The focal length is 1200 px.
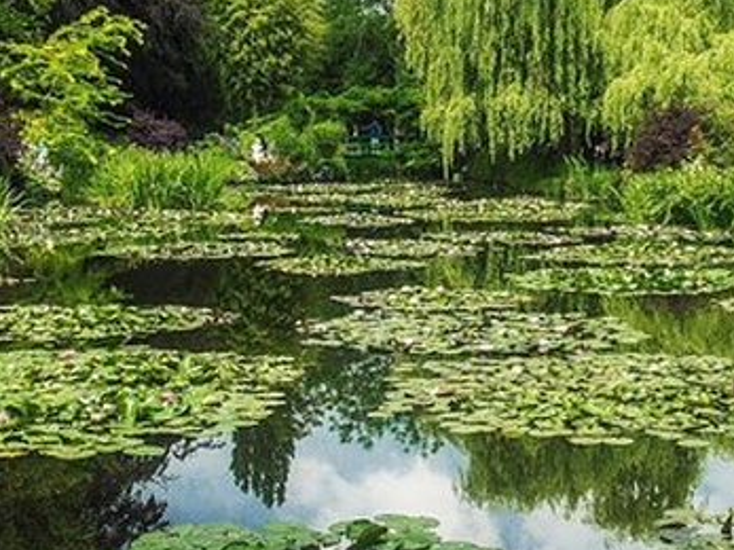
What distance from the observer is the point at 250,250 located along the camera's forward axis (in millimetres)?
13423

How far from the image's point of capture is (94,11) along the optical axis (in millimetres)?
20907

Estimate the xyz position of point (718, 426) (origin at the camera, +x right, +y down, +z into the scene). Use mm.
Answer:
(1656, 709, 5642)

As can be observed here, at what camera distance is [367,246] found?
1383 cm

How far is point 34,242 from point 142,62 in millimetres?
11822

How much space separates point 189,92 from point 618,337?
20.0 m

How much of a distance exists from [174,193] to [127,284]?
367 inches

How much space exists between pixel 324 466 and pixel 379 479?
270 mm

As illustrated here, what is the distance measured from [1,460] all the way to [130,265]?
7244mm

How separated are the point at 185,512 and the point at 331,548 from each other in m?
0.68

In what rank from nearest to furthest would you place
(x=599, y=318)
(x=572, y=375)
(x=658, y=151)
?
(x=572, y=375), (x=599, y=318), (x=658, y=151)

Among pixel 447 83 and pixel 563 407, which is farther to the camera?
pixel 447 83

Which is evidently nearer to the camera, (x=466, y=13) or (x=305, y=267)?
(x=305, y=267)

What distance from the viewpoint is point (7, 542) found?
164 inches

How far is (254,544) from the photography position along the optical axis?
4.07 metres

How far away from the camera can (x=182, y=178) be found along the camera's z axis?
20.1 meters

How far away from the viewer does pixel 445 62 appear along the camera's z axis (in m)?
22.5

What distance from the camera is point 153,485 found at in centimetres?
489

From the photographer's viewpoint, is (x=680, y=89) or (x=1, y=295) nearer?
(x=1, y=295)

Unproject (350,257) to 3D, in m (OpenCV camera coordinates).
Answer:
(-0.17, -0.20, 12.75)

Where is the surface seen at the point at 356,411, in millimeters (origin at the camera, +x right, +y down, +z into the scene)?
(-46, 675, 6116)

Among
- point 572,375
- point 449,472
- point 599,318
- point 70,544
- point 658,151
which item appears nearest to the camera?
point 70,544

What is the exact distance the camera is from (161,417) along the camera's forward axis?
18.9 feet
